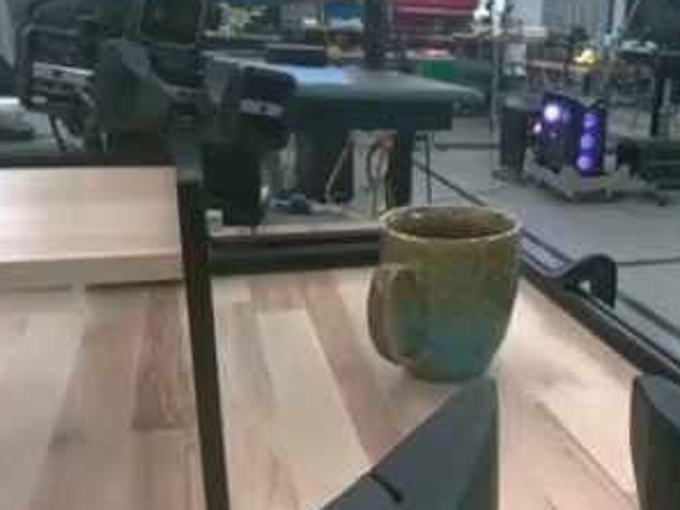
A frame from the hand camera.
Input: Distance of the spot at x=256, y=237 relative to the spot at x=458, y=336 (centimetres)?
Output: 35.3 cm.
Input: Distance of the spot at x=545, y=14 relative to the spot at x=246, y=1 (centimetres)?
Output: 404.3 cm.
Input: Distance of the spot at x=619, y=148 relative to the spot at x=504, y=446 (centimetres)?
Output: 396.9 cm.
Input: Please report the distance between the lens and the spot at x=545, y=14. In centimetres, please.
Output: 472.1 cm.
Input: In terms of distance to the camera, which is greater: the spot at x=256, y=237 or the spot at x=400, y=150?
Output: The spot at x=400, y=150.
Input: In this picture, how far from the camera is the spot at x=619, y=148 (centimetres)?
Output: 403.5 cm.
